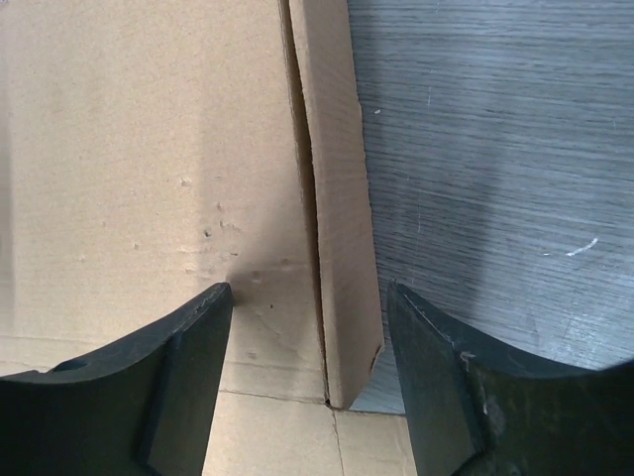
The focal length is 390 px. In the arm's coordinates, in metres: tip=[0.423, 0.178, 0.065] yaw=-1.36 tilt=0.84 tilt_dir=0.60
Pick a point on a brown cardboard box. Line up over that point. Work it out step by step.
Brown cardboard box: pixel (181, 148)
Where the gripper would land: (306, 289)
Error right in the image ≈ -0.044 m
Error up in the image ≈ 0.053 m
Image right, in the arm's axes = (cos(yaw), sin(yaw)) = (cos(-1.36), sin(-1.36)) = (0.209, -0.978)
Image up, in the arm's axes = (-sin(yaw), cos(yaw)) = (0.978, 0.209)
Move = error right × image right + error up × image up = -0.044 × (0.209, -0.978) + 0.053 × (0.978, 0.209) = (0.043, 0.054) m
New position = tip + move = (0.423, 0.178) + (0.043, 0.054) = (0.466, 0.232) m
Distance to move = √(0.043² + 0.054²) = 0.069 m
Lined up already (within 0.02 m)? 0.069 ≥ 0.02, so no
